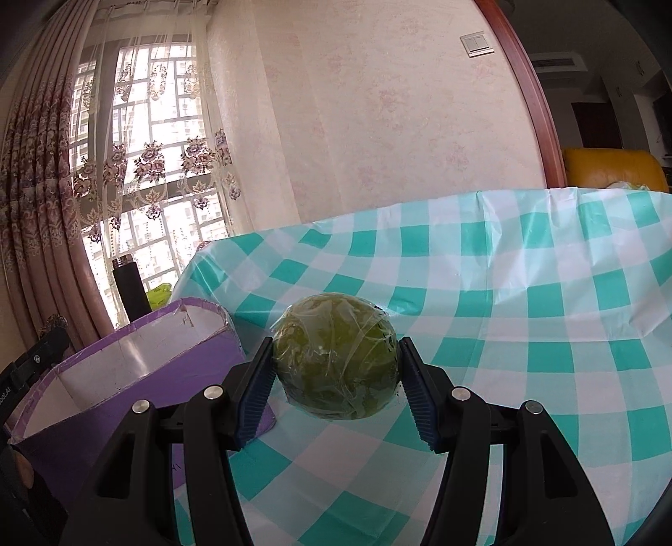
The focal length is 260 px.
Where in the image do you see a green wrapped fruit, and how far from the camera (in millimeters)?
(336, 361), 93 millimeters

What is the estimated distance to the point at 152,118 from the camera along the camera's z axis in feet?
2.502

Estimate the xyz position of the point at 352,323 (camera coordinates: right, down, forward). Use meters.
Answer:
(0.006, 0.018, 0.101)

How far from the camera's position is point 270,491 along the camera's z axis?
154 millimetres

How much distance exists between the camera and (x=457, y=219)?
1.313 ft

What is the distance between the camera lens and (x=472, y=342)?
282 mm

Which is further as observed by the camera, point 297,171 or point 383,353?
point 297,171

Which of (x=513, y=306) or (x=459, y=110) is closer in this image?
(x=513, y=306)

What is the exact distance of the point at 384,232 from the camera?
49.3 cm

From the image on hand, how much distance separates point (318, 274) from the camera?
1.605 feet

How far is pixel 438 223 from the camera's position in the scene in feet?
1.378

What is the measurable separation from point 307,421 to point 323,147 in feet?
3.310

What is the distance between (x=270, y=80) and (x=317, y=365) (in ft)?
3.508

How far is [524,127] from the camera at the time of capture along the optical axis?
492 mm

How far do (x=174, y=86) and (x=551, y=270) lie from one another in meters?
1.507

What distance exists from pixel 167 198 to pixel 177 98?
1.662 ft

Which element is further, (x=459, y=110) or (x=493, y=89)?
(x=459, y=110)

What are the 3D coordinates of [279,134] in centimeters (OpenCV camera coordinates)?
(-21.3, -52.5, 81.8)
